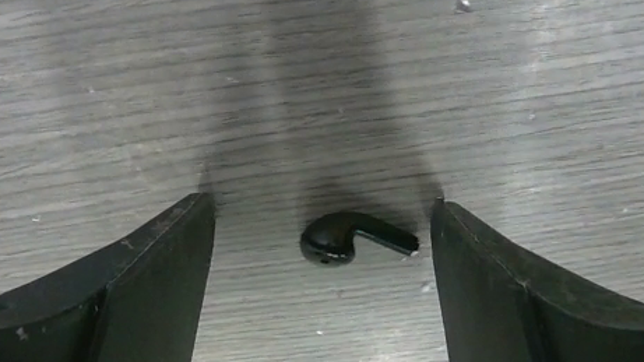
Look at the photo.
Distance from the fingertips to the small black plastic earbud: 1.0 centimeters.
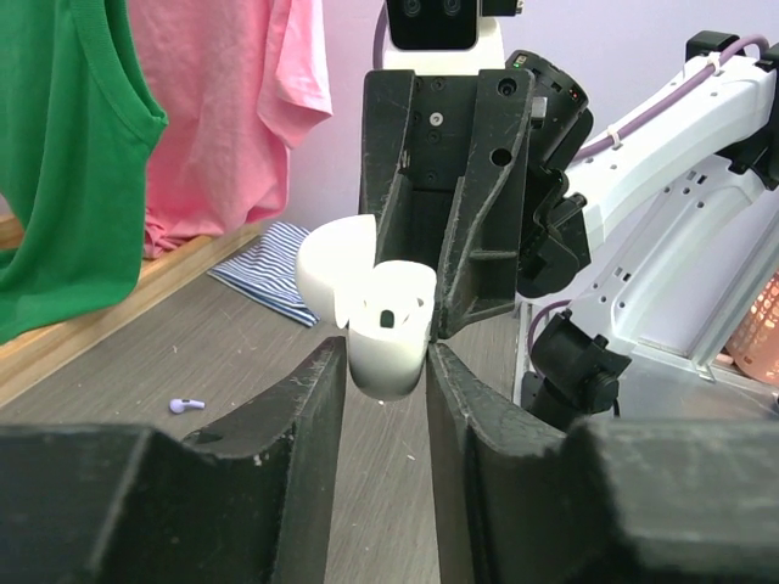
Distance from the fingertips to the tiny lilac plastic earbud: 39.6 centimeters.
